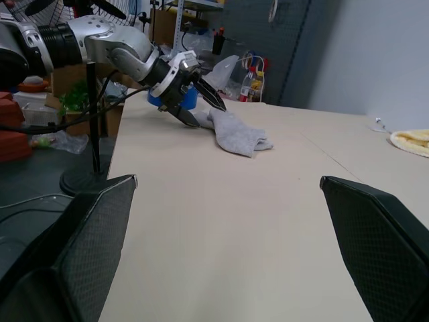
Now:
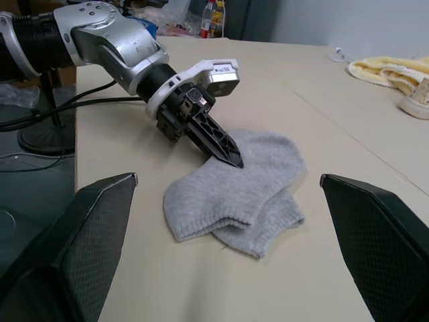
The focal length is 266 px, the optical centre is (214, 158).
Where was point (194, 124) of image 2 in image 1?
moved
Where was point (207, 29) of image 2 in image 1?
[246, 94]
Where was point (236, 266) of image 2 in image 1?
out of view
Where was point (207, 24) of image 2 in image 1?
[246, 90]
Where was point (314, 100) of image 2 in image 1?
[352, 168]
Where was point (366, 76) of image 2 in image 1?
[410, 147]
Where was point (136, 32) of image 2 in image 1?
moved
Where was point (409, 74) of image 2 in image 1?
out of view
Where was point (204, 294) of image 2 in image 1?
out of view
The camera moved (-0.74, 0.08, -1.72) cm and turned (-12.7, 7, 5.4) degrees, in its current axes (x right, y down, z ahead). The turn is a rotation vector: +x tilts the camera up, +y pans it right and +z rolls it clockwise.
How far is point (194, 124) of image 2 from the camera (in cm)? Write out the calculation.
In image 1: it moved, so can't triangulate
Estimated depth ≈ 26.4 cm
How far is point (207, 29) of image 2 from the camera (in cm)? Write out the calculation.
In image 1: (246, 94)
Lens distortion: small
Without the rotation = (246, 94) rotated by (12.7, -7, -5.4) degrees = (205, 26)
Shift in y = 26 - 29 = -3 px, too small to triangulate
Estimated depth ≈ 117.7 cm
